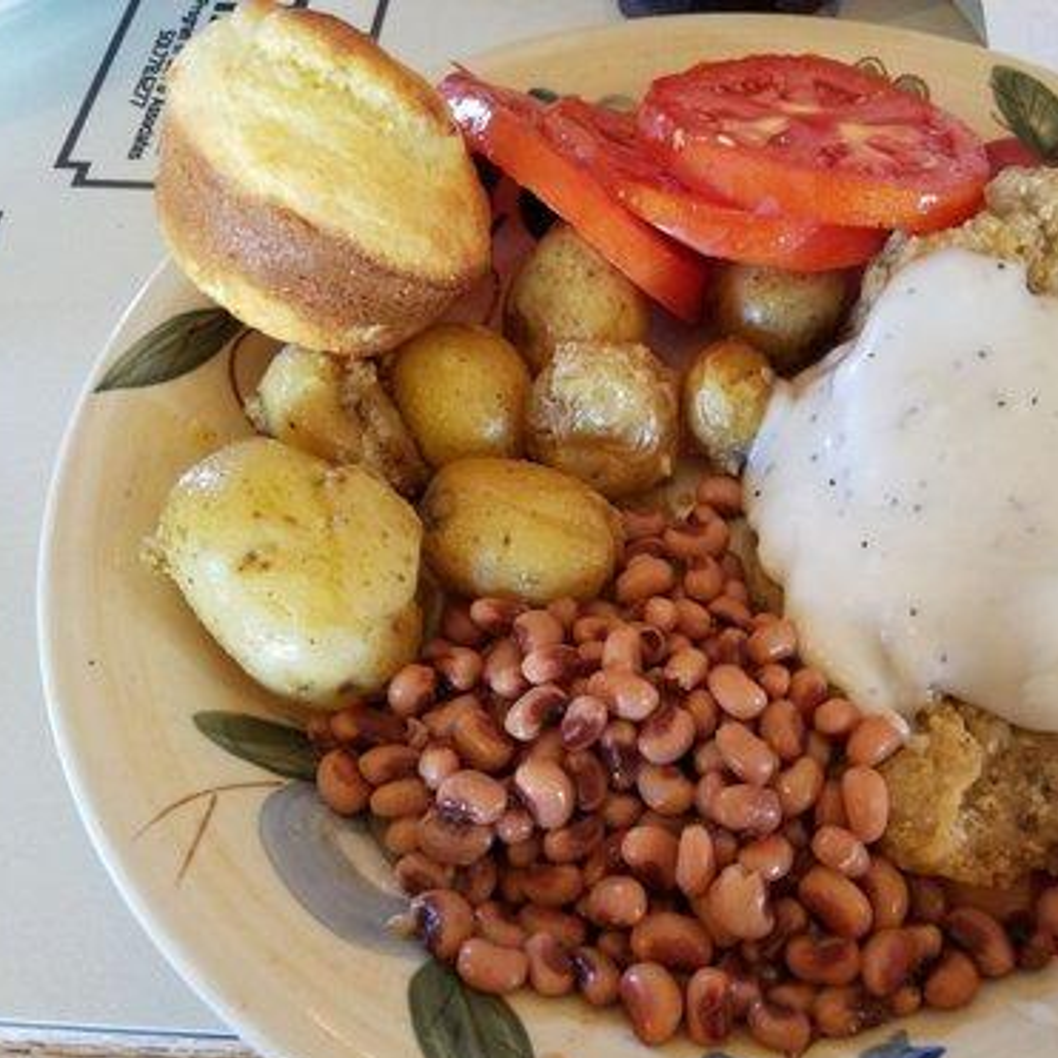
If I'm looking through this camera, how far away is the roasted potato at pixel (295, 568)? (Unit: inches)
15.8 in.
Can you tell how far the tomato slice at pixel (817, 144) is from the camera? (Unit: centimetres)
45.9 cm.
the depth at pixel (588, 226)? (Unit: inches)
17.8 in.
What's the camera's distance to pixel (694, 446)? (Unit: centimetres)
46.7 cm.
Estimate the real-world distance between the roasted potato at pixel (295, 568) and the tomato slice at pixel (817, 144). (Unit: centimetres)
14.3 cm.
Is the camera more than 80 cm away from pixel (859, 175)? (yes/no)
No.
